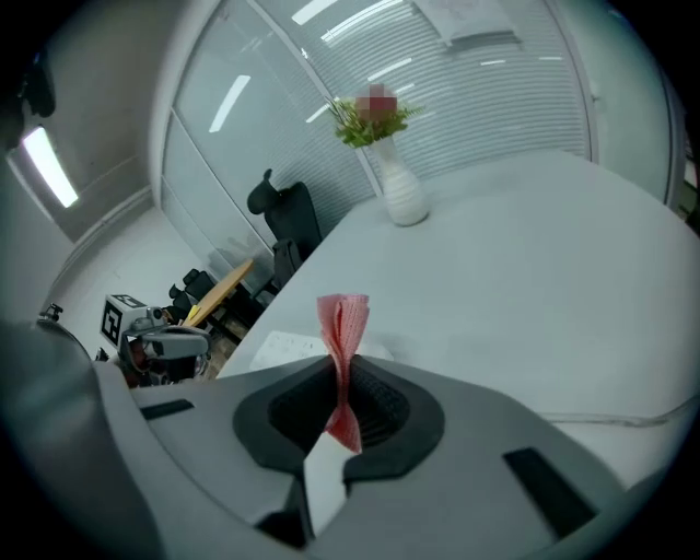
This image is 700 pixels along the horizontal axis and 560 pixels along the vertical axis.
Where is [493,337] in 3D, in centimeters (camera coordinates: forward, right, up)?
(12.5, 14.6, -6.1)

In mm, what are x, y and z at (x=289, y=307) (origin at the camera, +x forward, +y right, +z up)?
(379, -136, -77)

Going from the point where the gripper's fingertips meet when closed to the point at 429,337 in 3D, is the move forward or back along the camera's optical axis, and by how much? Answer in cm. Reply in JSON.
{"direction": "forward", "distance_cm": 5.9}

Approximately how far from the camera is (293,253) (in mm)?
900

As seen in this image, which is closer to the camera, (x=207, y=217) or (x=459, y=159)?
(x=459, y=159)

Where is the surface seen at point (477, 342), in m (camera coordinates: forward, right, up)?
(0.132, 0.130, -0.067)

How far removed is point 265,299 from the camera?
228.8 cm

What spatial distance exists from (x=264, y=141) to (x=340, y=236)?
834 mm

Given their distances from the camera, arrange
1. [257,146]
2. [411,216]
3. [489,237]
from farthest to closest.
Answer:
[257,146]
[411,216]
[489,237]

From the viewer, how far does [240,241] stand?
155.1 centimetres

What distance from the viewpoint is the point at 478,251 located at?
211mm

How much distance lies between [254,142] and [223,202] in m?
0.743

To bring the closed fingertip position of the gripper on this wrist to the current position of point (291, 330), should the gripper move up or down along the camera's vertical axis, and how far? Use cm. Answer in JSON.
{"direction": "down", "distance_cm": 5.5}

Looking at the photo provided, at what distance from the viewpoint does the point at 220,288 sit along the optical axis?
143.4 centimetres

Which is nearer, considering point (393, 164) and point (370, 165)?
point (393, 164)

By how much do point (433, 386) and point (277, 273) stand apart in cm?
107.9

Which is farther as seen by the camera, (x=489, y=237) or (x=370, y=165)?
(x=370, y=165)

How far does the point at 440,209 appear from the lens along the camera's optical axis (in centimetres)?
36.5

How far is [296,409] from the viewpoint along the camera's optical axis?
0.064 metres

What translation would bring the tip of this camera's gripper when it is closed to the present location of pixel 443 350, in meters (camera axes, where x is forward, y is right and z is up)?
(0.040, 0.107, -0.024)

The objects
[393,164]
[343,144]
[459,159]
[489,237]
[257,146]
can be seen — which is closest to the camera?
[489,237]

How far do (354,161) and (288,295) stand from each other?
713mm

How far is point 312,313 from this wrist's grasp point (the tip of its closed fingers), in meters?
0.216

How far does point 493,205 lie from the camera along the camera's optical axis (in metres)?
0.265

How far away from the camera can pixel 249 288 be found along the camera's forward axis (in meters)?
2.272

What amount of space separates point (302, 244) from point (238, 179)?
0.768m

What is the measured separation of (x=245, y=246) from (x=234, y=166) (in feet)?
2.783
